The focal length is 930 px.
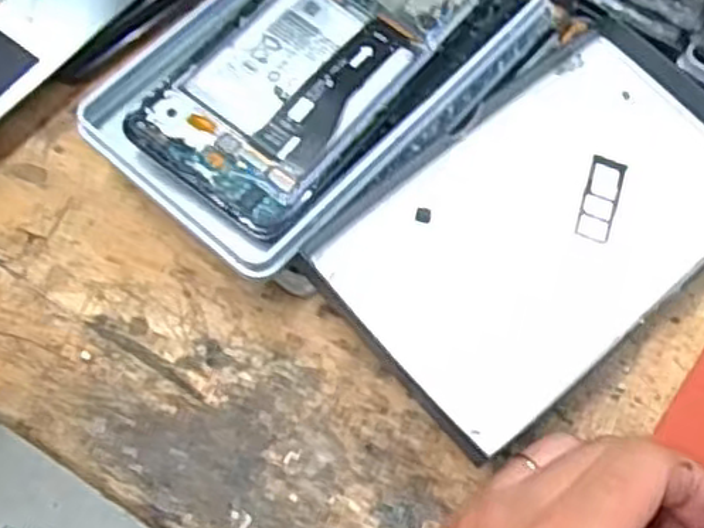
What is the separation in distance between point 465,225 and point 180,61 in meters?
0.129

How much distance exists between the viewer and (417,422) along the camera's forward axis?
1.165 ft

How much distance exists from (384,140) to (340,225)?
4.2 centimetres

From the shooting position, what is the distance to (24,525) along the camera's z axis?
101.6cm

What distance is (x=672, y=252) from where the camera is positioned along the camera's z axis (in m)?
0.365

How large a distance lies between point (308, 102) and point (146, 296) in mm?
100

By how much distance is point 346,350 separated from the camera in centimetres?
36.6

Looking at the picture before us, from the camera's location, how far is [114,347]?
1.192 ft

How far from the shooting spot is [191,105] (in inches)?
14.05

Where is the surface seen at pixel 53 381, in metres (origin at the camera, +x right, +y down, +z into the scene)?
(-0.112, 0.044, 0.357)

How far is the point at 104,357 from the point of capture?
1.188 feet

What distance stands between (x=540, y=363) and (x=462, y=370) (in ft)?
0.100

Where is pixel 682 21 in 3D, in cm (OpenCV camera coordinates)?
(14.5, -10.6, 40.1)

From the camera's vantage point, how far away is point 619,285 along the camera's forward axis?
358 millimetres

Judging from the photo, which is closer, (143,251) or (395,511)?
(395,511)

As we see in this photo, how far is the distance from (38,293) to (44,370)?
0.104ft

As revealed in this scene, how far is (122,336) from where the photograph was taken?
365mm

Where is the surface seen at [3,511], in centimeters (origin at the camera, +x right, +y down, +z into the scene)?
(-37.0, 26.4, 101.6)

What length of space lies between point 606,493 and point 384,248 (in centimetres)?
12.6
